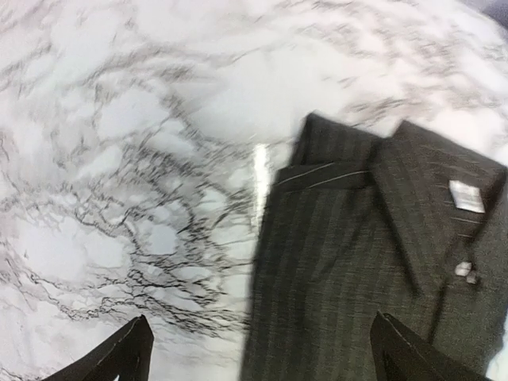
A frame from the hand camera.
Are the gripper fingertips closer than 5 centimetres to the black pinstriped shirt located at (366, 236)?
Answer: No
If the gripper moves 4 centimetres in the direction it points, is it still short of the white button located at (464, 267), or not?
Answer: Yes
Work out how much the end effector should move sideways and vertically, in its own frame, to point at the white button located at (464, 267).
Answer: Right: 15.4 centimetres, then down: 2.7 centimetres
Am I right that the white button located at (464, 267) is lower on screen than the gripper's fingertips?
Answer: No
